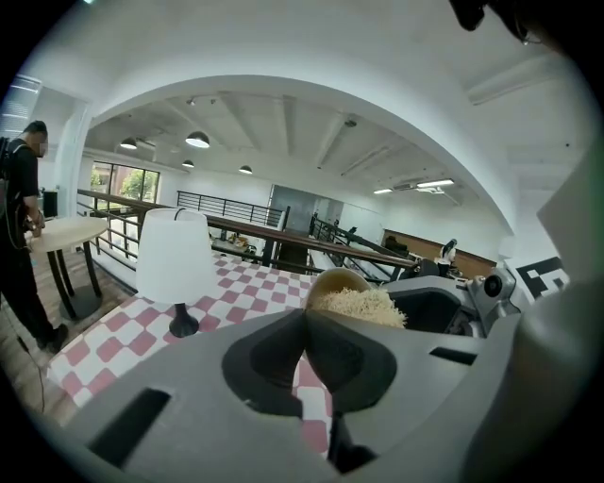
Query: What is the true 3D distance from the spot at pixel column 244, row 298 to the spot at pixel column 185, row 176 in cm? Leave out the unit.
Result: 734
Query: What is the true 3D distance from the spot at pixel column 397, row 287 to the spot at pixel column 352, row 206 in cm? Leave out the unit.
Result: 654
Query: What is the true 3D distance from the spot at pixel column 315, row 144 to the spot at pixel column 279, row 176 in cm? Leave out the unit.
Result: 211
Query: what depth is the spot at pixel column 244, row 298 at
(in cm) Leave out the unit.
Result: 58
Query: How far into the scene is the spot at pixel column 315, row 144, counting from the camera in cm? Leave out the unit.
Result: 411
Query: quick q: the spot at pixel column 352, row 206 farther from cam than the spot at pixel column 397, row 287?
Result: Yes
